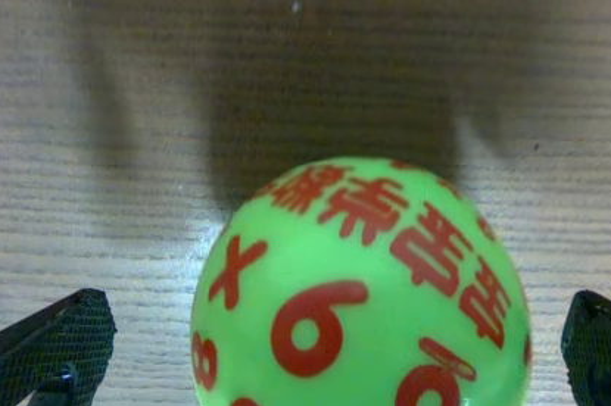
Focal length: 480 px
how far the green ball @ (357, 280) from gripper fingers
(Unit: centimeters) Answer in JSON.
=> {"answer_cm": 2.7}
